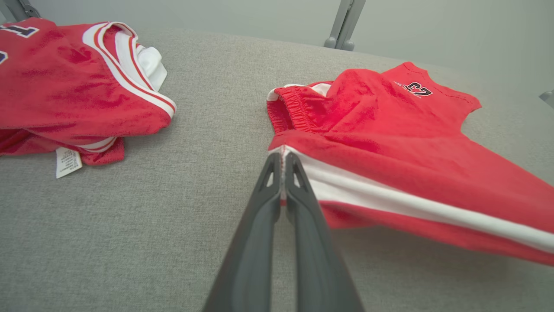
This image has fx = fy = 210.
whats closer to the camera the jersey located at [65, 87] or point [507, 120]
jersey located at [65, 87]

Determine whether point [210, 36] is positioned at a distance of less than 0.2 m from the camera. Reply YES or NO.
NO

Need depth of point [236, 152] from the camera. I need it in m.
0.218

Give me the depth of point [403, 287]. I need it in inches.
6.9

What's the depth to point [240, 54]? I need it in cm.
33.5

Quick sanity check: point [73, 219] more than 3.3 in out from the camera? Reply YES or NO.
YES

